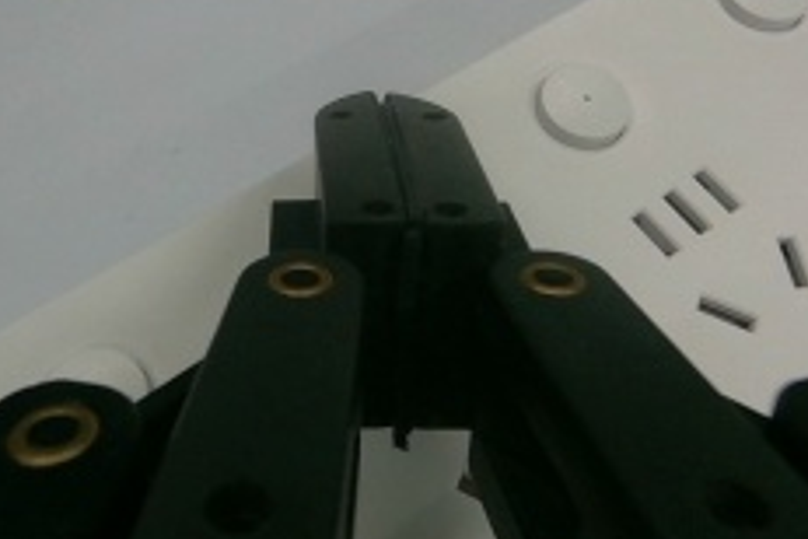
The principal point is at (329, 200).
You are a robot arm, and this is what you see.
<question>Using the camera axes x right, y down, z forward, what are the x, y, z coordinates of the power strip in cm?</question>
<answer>[5.8, -0.3, 11.5]</answer>
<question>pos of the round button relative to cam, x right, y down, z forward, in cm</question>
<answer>[4.0, -1.5, 12.0]</answer>
